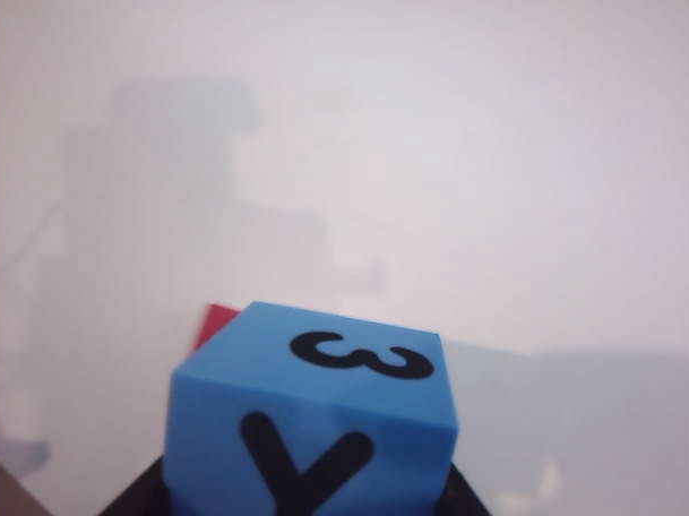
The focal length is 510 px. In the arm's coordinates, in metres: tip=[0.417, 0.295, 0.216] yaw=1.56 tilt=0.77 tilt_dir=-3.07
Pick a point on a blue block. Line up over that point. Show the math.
Blue block: pixel (310, 430)
Going straight down, the gripper lands at: (308, 470)
Gap right in the image ≈ 0.002 m
Gap up in the image ≈ 0.008 m
Image right, in the arm's axes = (cos(yaw), sin(yaw)) = (cos(1.56), sin(1.56)) = (0.011, 1.000)
Image up, in the arm's axes = (-sin(yaw), cos(yaw)) = (-1.000, 0.011)
Move = gap right × image right + gap up × image up = 0.002 × (0.011, 1.000) + 0.008 × (-1.000, 0.011) = (-0.008, 0.002) m
New position = tip + move = (0.417, 0.295) + (-0.008, 0.002) = (0.409, 0.297) m
Length of the move = √((-0.008)² + 0.002²) = 0.008 m
Already lined up (within 0.02 m)? 0.008 < 0.02, so yes
